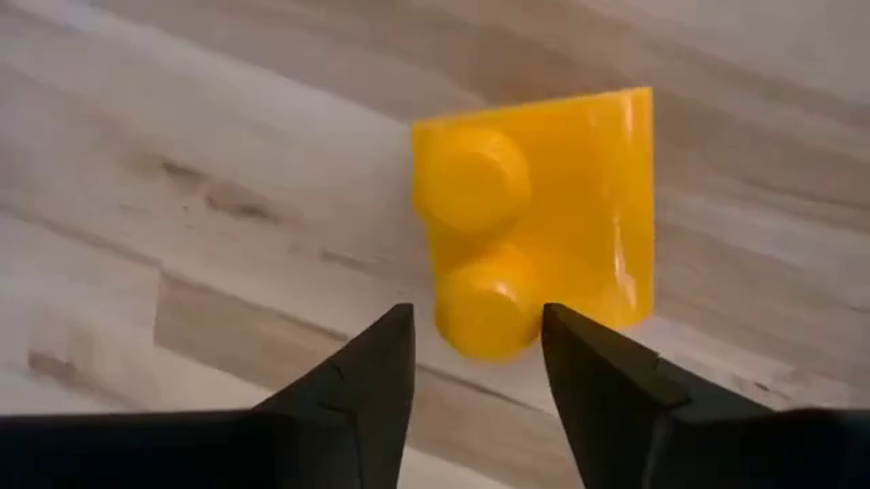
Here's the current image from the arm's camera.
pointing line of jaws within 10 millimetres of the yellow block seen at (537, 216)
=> No.
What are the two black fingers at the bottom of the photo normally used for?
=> Gripping and holding objects.
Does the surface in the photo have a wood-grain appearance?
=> Yes, the surface has a wood-grain appearance.
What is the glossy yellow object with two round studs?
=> A toy building block.
